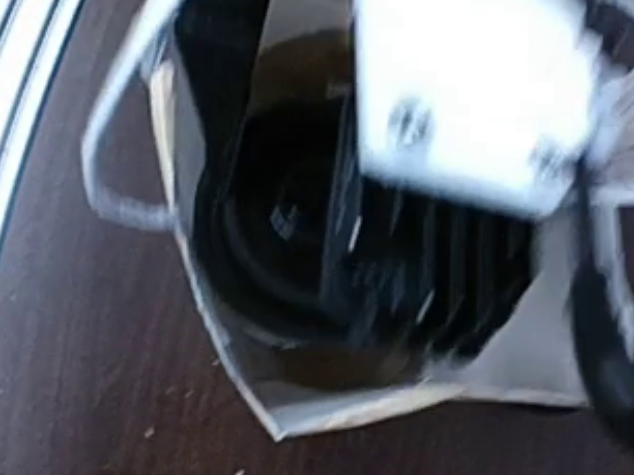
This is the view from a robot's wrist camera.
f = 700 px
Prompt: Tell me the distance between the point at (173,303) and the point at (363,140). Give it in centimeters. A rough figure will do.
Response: 36 centimeters

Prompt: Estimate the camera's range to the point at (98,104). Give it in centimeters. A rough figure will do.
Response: 45 centimeters

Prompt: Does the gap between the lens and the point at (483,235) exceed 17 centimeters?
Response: No

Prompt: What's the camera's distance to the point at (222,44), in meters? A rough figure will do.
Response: 0.16 meters

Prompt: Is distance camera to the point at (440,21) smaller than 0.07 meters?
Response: No

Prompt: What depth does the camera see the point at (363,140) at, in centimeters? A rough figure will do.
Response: 11 centimeters

